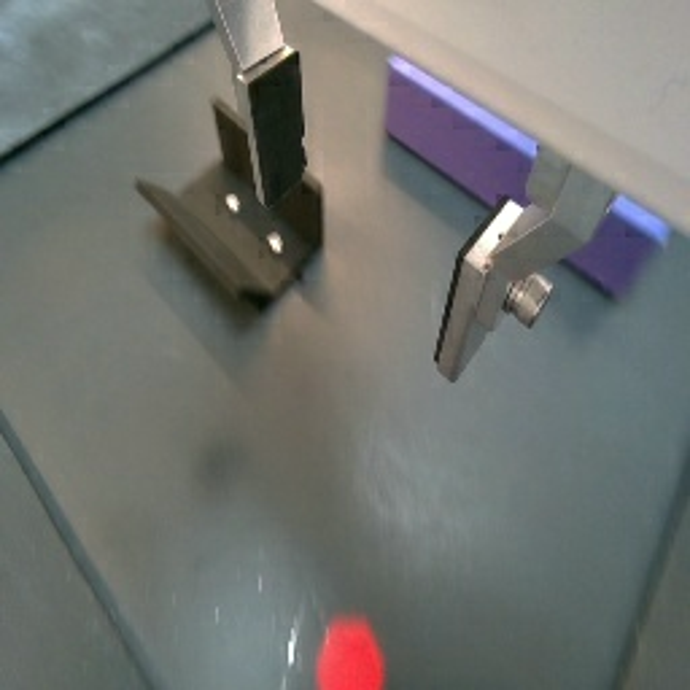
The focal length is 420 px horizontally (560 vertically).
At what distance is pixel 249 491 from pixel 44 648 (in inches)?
4.43

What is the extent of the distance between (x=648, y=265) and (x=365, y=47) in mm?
323

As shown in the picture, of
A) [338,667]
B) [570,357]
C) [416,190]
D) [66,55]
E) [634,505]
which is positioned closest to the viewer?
[338,667]

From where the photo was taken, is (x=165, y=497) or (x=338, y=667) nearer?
(x=338, y=667)

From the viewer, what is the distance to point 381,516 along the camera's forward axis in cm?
25.6

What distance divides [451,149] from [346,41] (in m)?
0.190

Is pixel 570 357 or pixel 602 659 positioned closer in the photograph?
pixel 602 659

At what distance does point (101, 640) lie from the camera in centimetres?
21.3

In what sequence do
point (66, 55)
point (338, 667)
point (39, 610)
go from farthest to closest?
point (66, 55), point (39, 610), point (338, 667)

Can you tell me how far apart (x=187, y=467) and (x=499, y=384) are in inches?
8.44

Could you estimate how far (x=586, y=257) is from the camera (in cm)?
32.2

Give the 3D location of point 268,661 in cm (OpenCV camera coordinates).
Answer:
(-3.7, 12.7, 22.3)

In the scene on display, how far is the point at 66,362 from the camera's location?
0.972 feet

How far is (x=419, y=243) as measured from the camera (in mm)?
346

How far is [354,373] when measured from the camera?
296 mm

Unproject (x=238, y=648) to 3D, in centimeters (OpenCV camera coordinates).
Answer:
(-5.3, 12.3, 22.6)

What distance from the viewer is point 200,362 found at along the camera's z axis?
0.298 m

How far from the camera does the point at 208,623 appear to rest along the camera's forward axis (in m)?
0.230

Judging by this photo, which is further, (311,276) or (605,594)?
(311,276)

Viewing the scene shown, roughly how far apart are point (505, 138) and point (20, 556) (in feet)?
1.226

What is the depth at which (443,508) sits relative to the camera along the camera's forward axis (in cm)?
25.8

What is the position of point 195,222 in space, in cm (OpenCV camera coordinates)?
(-11.1, -7.2, 32.9)

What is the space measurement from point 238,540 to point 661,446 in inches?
10.95
